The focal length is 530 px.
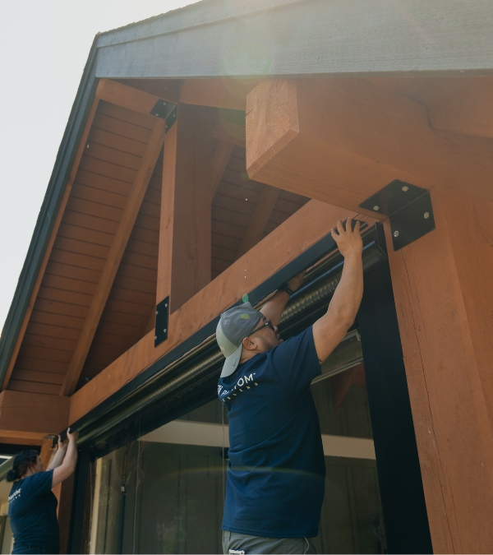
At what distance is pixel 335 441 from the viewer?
264cm

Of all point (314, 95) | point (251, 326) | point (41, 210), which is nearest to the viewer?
point (314, 95)

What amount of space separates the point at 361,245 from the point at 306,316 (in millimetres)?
524

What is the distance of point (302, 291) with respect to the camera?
1919 mm

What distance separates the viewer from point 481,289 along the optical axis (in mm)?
1353

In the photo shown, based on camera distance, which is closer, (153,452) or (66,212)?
(153,452)

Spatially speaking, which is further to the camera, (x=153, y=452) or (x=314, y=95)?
(x=153, y=452)

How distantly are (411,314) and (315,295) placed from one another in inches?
18.6

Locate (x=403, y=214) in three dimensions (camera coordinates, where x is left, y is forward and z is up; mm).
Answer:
(-457, 1546, 184)

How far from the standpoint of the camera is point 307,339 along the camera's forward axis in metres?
1.41

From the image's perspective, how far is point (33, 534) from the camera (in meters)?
3.26

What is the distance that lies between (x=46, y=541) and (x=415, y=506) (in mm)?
2749

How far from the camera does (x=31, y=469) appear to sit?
3.58m

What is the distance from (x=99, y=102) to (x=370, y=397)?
3062mm

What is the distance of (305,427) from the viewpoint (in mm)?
1451

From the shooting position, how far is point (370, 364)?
160 cm

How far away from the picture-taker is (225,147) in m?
4.50

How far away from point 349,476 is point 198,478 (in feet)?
3.06

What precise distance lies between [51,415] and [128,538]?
1.33m

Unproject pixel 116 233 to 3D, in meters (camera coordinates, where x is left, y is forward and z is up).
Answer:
(1.04, 4.26, 0.36)

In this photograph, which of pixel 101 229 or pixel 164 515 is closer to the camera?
pixel 164 515

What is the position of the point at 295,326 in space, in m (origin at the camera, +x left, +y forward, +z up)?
(-0.19, 2.08, -0.19)

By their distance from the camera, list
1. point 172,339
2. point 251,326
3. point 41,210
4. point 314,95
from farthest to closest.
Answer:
point 41,210 → point 172,339 → point 251,326 → point 314,95
